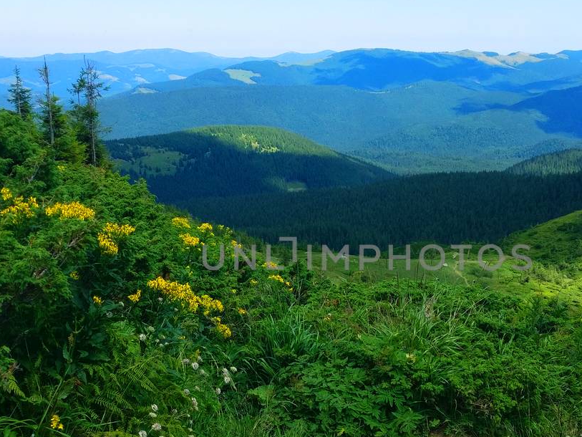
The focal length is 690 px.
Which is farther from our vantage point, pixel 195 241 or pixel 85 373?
pixel 195 241

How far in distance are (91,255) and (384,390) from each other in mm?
3550

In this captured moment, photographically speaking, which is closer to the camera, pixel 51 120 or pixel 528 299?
pixel 528 299

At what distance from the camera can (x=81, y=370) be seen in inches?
183

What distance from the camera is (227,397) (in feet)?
22.1

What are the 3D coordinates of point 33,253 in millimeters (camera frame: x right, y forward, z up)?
(-1553, 4379, -220)

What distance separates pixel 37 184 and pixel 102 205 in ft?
4.00

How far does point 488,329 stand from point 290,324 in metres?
2.61

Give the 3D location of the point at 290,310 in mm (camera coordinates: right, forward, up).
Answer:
(4, 8337, -1122)

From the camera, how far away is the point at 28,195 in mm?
7857

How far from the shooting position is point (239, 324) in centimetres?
793

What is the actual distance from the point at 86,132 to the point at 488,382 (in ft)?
119

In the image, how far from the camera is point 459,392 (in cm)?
686

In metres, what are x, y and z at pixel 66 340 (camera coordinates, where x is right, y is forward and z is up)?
(-1.48, 4.73, -0.82)

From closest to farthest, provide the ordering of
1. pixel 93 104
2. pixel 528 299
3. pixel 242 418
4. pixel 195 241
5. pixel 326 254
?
1. pixel 242 418
2. pixel 195 241
3. pixel 528 299
4. pixel 326 254
5. pixel 93 104

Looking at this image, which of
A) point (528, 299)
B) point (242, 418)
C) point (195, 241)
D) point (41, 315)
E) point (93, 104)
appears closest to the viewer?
point (41, 315)

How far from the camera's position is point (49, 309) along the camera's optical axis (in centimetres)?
451

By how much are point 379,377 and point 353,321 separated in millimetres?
1343

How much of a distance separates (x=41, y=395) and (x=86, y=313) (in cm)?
59

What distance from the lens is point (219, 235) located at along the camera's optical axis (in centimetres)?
1064

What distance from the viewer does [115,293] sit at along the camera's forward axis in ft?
16.7

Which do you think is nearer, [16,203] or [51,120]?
[16,203]

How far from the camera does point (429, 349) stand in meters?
7.54
